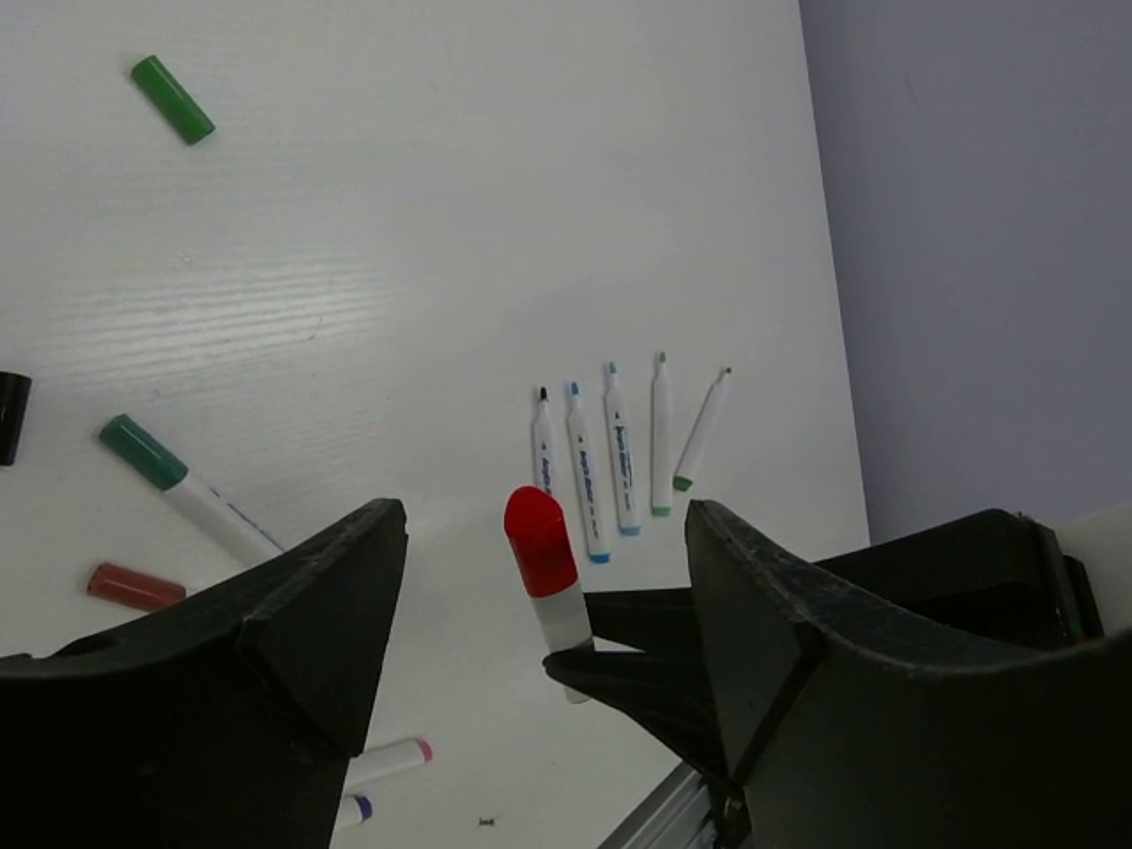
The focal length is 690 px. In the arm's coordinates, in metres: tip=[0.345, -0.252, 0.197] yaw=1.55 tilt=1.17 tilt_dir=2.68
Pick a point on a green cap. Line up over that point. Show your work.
Green cap: at (172, 98)
Spot straight below the gripper: (544, 509)
Offset right in the picture ~ -0.034 m
Offset up in the picture ~ 0.153 m
Picture right, in the arm's axes = (cos(yaw), sin(yaw)) = (cos(1.55), sin(1.55)) = (0.021, 1.000)
Picture up, in the arm's axes = (-sin(yaw), cos(yaw)) = (-1.000, 0.021)
Move = offset right * picture right + offset up * picture up = -0.034 * (0.021, 1.000) + 0.153 * (-1.000, 0.021) = (-0.154, -0.031) m
Goal = tip + move = (0.345, -0.252) + (-0.154, -0.031) = (0.191, -0.283) m
Distance to move = sqrt((-0.154)**2 + (-0.031)**2) = 0.157 m
Lined up before the move (within 0.02 m)? 0.157 >= 0.02, so no
